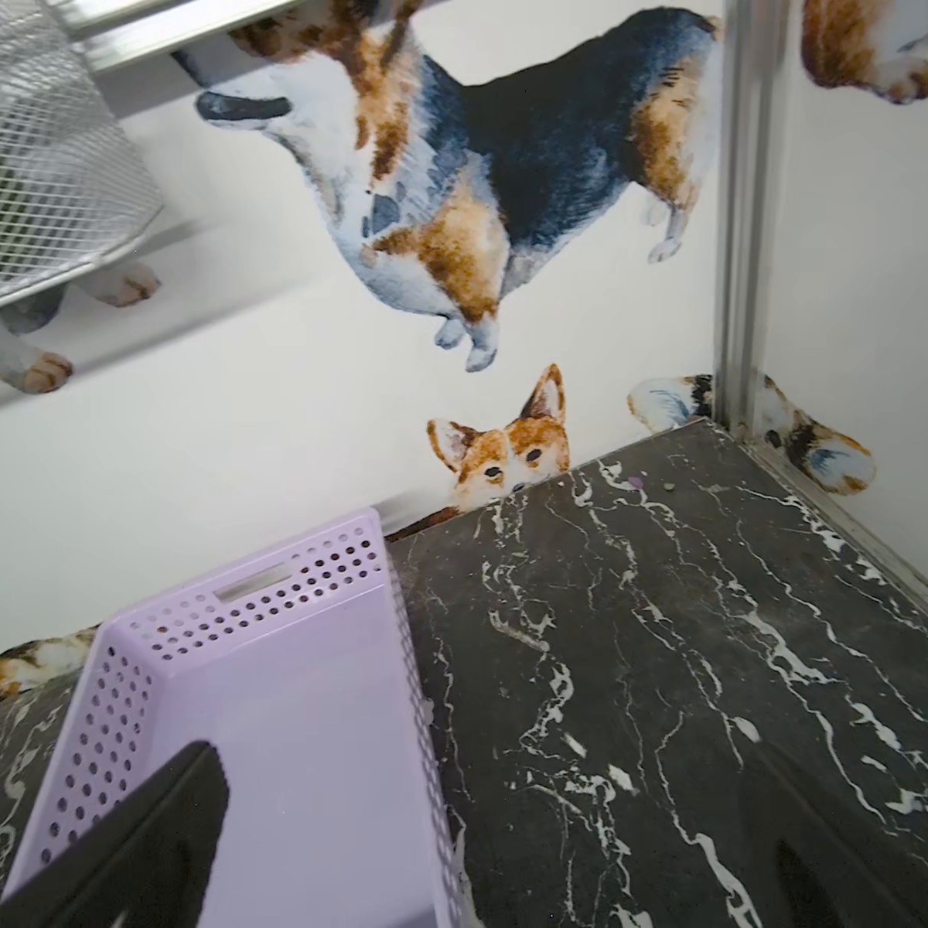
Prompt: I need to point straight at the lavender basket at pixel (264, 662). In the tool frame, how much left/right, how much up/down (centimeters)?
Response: 20 left and 27 down

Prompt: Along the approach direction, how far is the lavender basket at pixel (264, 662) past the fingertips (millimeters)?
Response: 290

